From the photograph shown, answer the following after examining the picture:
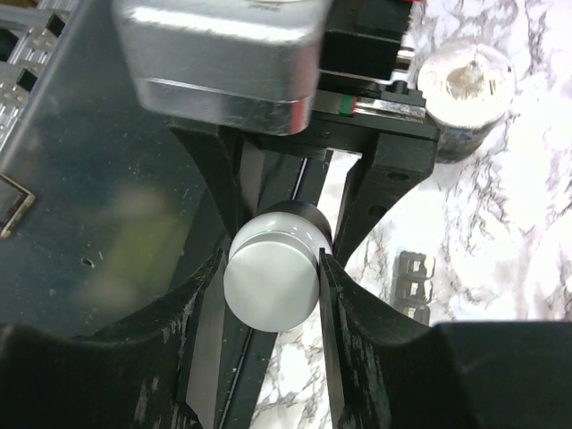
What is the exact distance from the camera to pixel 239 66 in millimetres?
67

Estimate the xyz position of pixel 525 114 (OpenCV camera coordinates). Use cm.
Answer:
(30.7, -13.2, 44.9)

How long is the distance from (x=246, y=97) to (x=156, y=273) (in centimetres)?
45.2

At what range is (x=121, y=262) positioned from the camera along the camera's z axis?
0.49m

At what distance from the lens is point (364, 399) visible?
6.2 centimetres

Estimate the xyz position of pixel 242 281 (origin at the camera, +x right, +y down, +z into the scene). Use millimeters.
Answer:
(-18, 26, 139)

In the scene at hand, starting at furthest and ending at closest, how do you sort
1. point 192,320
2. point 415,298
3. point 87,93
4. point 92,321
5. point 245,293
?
point 87,93 → point 92,321 → point 415,298 → point 245,293 → point 192,320

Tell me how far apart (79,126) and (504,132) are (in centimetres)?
63.4

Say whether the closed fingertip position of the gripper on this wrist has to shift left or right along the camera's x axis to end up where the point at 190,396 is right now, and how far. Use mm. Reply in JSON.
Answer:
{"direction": "left", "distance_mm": 18}

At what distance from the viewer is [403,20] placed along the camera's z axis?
0.216ft

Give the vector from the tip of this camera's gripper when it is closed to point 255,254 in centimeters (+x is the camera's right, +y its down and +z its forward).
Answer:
(-0.7, -0.5, -1.3)

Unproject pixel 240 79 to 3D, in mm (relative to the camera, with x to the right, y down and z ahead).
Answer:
(-9, -27, 70)

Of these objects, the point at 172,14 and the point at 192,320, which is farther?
the point at 192,320

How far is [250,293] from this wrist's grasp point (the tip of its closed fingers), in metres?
0.02

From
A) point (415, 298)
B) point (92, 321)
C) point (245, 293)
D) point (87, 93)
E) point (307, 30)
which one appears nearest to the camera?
point (307, 30)

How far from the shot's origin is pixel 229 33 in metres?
0.06

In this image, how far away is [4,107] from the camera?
1.974ft

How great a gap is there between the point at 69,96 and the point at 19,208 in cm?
20.3

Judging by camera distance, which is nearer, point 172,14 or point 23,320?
point 172,14

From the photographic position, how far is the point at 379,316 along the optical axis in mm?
82

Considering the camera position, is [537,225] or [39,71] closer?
[537,225]

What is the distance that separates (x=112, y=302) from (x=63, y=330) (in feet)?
0.26

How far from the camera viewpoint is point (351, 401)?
0.07 metres

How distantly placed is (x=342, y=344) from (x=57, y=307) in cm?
54.4

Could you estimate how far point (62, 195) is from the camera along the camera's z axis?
0.54 metres

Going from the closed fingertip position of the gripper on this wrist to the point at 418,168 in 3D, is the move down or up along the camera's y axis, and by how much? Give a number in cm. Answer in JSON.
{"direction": "up", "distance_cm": 3.6}

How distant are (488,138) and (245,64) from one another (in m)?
0.47
